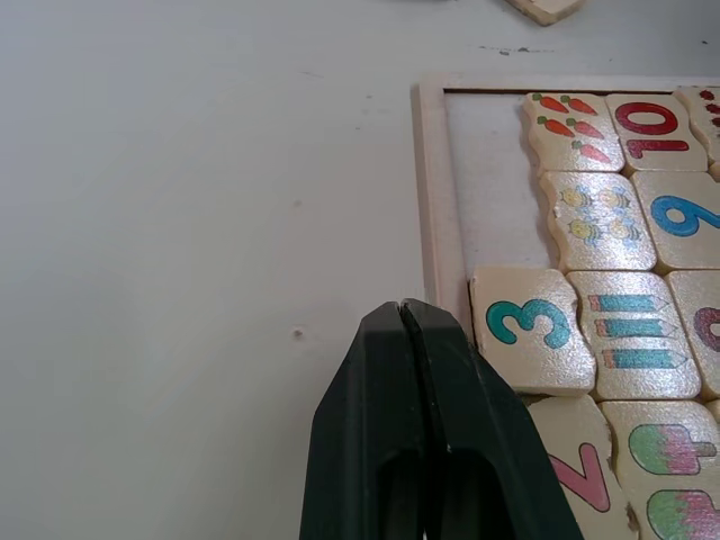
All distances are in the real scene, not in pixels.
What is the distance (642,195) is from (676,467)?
0.262 ft

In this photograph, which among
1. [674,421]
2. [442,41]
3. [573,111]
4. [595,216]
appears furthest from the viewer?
[442,41]

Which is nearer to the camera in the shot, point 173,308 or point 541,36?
point 173,308

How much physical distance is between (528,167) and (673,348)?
0.068 m

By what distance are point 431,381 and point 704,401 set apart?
90mm

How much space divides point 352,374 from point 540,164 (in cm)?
10.8

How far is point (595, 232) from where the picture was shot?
0.433 ft

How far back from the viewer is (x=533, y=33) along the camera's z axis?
18.4cm

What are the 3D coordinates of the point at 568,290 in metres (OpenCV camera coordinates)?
(0.058, 0.006, 0.122)

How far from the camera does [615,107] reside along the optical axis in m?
0.157

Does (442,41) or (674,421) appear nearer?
(674,421)

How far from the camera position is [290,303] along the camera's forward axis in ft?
0.406

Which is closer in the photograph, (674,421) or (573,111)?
(674,421)

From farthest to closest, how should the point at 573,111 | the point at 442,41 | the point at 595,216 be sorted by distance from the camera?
the point at 442,41 > the point at 573,111 > the point at 595,216

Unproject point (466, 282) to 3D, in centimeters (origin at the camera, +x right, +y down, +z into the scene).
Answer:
(3.0, 0.4, 12.4)

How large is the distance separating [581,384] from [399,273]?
55 millimetres

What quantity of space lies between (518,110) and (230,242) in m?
0.111

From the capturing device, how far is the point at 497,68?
17.2cm

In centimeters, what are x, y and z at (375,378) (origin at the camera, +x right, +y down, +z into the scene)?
(0.3, 1.7, 6.8)

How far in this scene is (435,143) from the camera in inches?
5.95

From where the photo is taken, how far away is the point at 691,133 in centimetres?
15.4

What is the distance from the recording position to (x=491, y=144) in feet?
0.496

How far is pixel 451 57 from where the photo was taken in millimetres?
174
